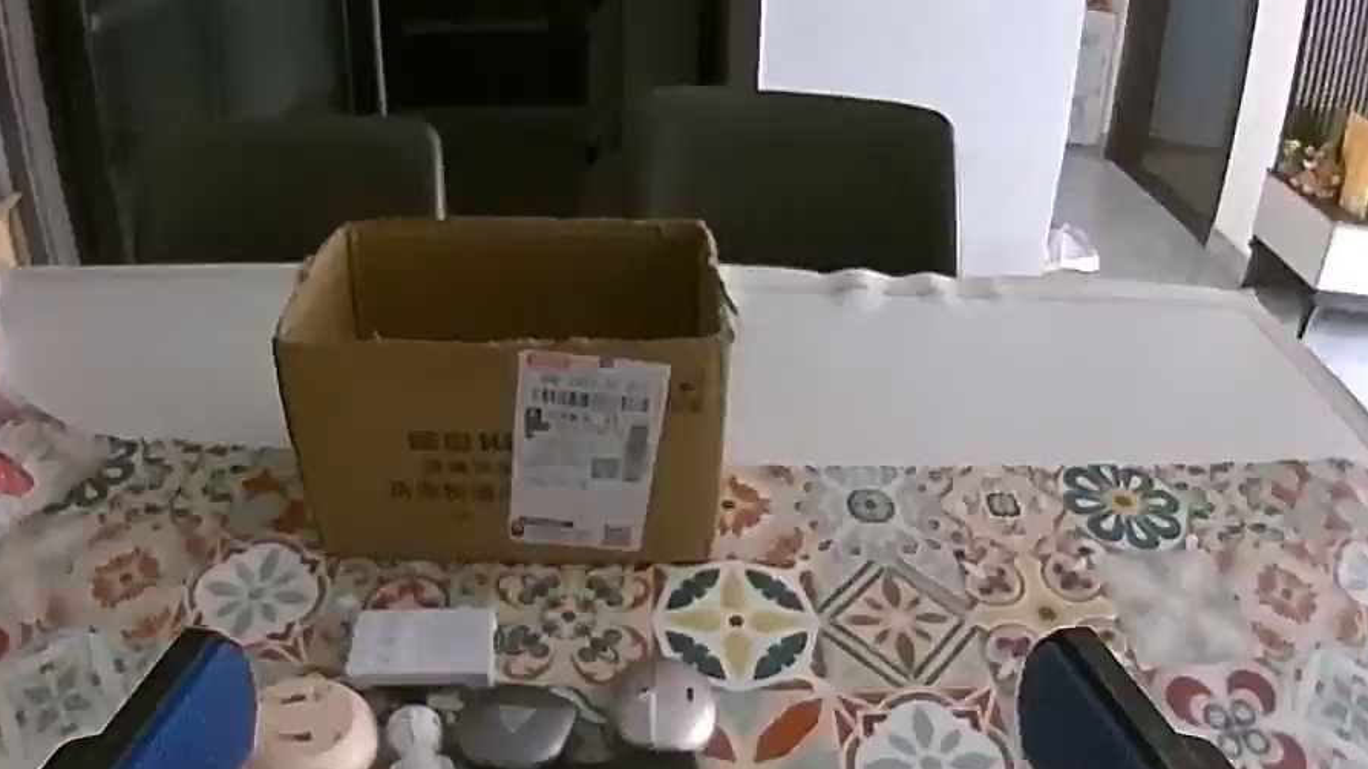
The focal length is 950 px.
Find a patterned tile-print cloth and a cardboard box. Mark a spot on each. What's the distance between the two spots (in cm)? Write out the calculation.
Patterned tile-print cloth: pixel (1290, 610), depth ≈ 48.3 cm
Cardboard box: pixel (481, 382), depth ≈ 47.2 cm
Difference in the image plane ≈ 51.7 cm
Depth difference = 48.3 - 47.2 = 1.1 cm
Total distance = √(difference in the image plane² + depth difference²) = √(51.7² + 1.1²) = 51.7 cm
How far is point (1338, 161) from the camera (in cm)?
215.5
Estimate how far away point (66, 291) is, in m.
0.849
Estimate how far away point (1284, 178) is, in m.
2.268
